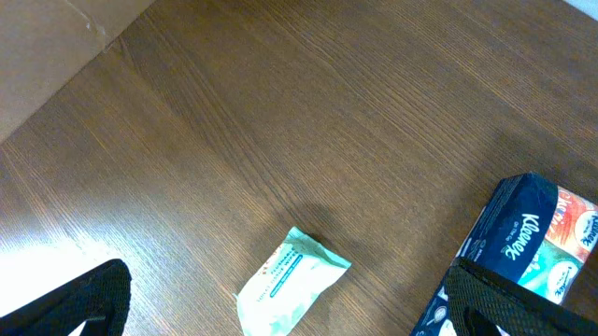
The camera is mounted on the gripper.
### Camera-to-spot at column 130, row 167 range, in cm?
37.8 cm

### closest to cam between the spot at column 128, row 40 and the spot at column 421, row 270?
the spot at column 421, row 270

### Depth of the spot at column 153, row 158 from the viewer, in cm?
37.7 cm

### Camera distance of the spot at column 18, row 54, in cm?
35.2 cm

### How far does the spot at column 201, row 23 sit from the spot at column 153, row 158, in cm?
19.4 cm

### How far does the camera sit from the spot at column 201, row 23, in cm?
41.1 cm

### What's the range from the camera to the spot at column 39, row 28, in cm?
34.9 cm

